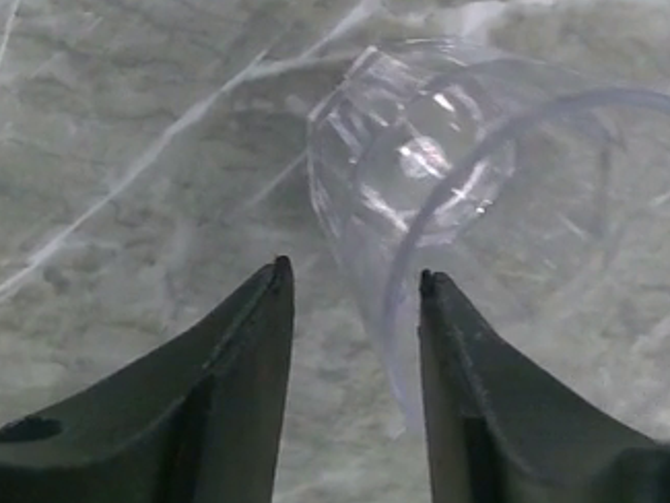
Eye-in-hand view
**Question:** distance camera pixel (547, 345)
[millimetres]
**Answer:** 286

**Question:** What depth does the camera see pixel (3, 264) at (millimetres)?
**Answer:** 215

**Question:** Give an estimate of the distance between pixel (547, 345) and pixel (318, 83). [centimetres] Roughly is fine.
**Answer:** 13

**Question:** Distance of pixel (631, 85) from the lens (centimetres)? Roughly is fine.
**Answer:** 25

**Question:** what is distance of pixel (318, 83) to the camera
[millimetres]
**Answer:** 217

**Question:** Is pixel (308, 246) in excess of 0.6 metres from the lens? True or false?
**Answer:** false

